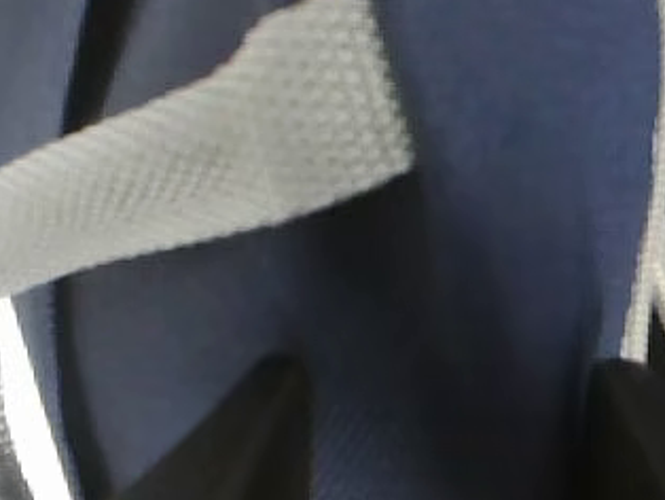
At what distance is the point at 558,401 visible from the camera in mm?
112

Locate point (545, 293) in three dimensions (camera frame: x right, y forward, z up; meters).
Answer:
(0.023, 0.110, -0.005)

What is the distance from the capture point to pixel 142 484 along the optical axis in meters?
0.090

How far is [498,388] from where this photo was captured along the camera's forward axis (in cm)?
11.2

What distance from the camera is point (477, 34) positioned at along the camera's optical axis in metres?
0.104

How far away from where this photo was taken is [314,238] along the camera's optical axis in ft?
0.387

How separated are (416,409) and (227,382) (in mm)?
29

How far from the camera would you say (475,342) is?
0.111m

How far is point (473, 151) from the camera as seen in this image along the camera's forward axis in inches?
4.17

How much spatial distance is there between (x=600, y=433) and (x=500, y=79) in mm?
38

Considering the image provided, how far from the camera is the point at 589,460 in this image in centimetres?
11.4

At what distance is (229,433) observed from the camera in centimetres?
9.8

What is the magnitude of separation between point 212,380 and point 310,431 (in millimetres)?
21

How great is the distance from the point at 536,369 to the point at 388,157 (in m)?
0.028

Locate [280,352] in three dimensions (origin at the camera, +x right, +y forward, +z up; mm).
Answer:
(-6, 126, -12)

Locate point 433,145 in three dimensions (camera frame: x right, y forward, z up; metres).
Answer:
(0.010, 0.106, 0.011)
